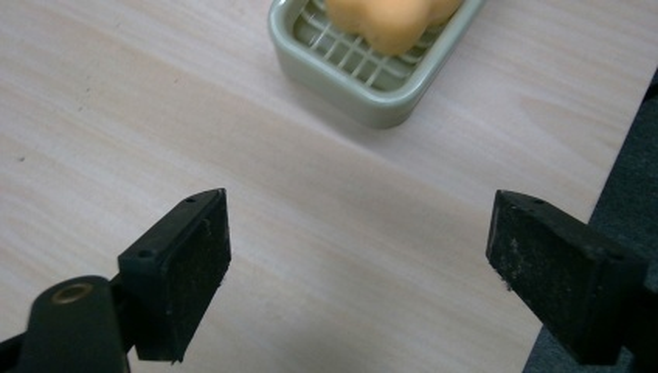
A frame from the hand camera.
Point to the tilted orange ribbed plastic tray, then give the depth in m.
I don't see a tilted orange ribbed plastic tray.
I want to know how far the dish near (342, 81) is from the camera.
0.157 m.
